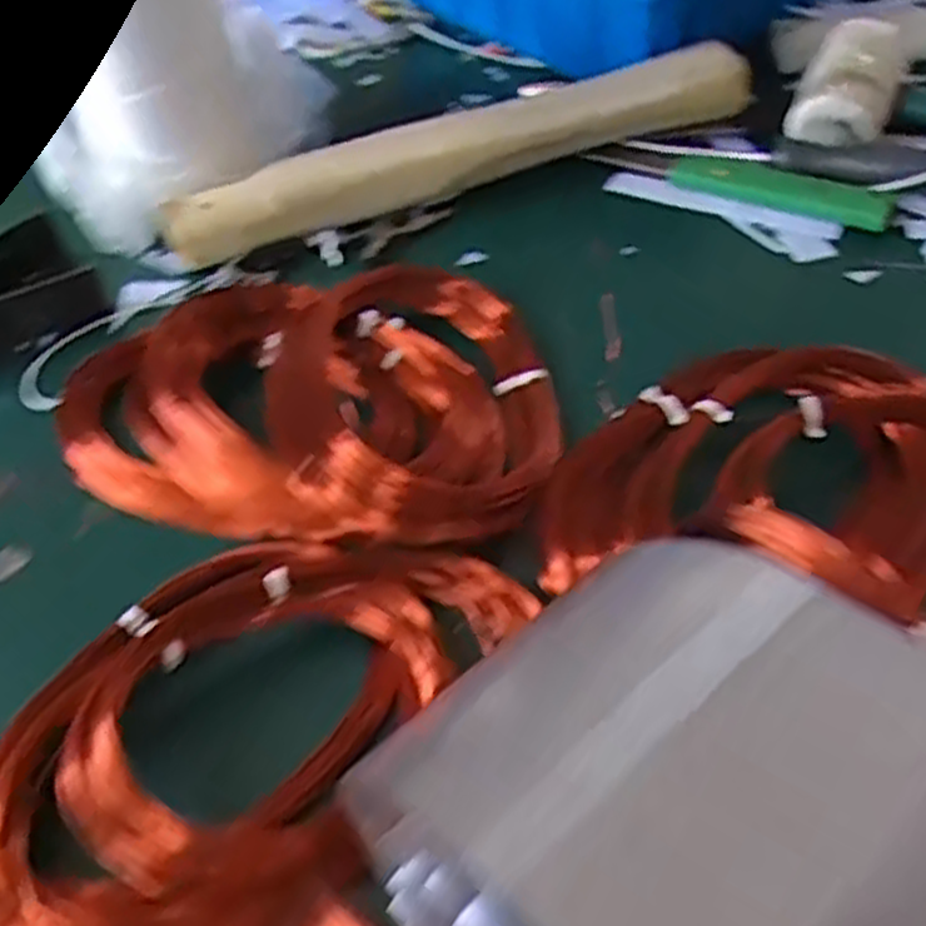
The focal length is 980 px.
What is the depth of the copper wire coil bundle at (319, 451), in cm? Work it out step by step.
Opposite edges: (57, 416), (561, 419)
Physical size ≈ 22.7 cm
Size in pixels = sqrt((561 - 57)^2 + (419 - 416)^2) = 504 px
Depth = focal length * physical size / size in pixels = 980 * 22.7 / 504 = 44.1 cm
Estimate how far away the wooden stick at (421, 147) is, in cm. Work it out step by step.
Opposite edges: (162, 236), (750, 68)
Physical size ≈ 34.3 cm
Size in pixels = sqrt((750 - 162)^2 + (236 - 68)^2) = 612 px
Depth = focal length * physical size / size in pixels = 980 * 34.3 / 612 = 54.9 cm
